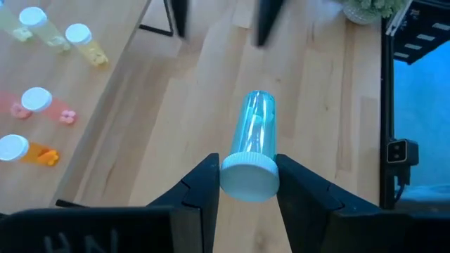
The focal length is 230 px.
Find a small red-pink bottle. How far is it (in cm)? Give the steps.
Pixel: (39, 102)
Edges: (23, 94), (76, 115)
Span in the image = √((76 − 23)² + (115 − 94)²) = 57 px
Real span ≈ 6.4 cm
Depth = focal length × real span ÷ span in the image = 230 × 6.4 ÷ 57 = 25.8 cm
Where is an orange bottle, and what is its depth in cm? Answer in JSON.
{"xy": [24, 151], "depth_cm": 22.7}
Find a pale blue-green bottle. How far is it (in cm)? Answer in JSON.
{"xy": [249, 169], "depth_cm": 9.4}
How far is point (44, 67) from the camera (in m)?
0.316
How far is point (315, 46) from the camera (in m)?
0.555
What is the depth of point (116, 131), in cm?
44.7
